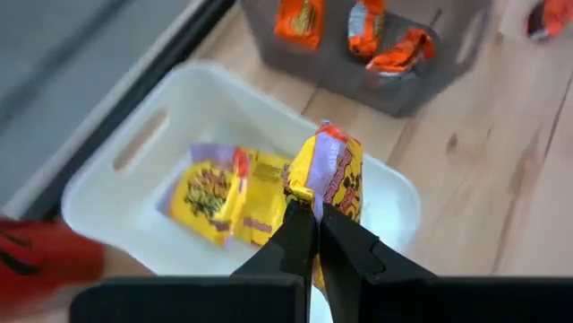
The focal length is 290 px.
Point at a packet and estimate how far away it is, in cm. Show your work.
Location: (299, 23)
Edge pixels: (276, 22), (323, 25)
Size in pixels = √((323 - 276)² + (25 - 22)²) = 47 px
Physical size ≈ 5.0 cm
Depth = focal length · physical size / size in pixels = 290 · 5.0 / 47 = 30.9 cm
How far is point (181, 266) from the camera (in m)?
0.227
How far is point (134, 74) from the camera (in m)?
0.281
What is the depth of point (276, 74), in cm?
30.0
